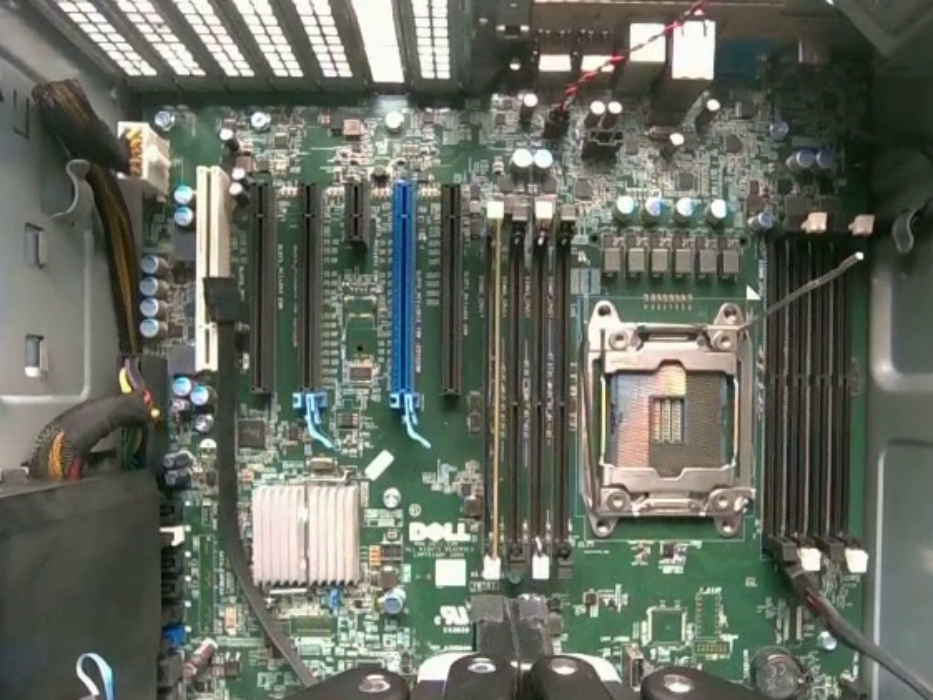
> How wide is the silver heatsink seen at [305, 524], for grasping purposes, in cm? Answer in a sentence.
The width across the silver heatsink seen at [305, 524] works out to 4.5 cm.
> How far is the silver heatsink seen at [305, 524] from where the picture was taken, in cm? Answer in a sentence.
The distance between the lens and the silver heatsink seen at [305, 524] is 28.5 cm.
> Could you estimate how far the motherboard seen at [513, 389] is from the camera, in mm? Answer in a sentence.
The z-distance from the camera to the motherboard seen at [513, 389] is 292 mm.
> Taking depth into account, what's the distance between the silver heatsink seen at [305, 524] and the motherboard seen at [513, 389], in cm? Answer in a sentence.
The Euclidean distance from the silver heatsink seen at [305, 524] to the motherboard seen at [513, 389] measures 10.8 cm.
